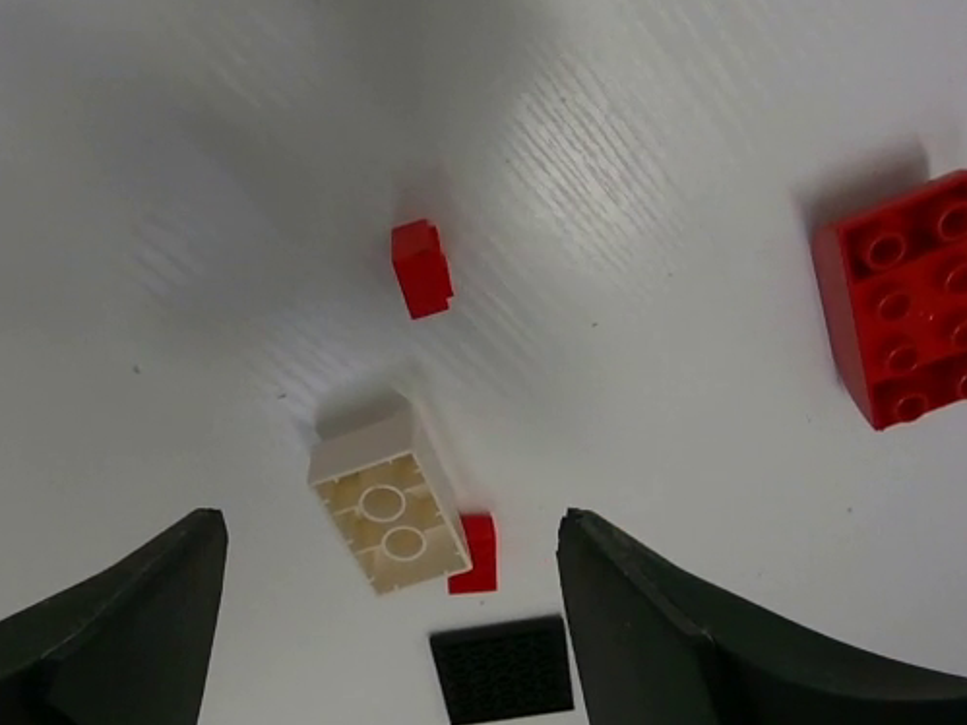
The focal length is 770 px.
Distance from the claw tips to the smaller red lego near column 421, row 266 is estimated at 0.063 m.
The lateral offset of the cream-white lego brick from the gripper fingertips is 0.003 m to the left.
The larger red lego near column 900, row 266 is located 0.139 m from the end effector's fingertips.
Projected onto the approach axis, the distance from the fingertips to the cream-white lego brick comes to 0.041 m.
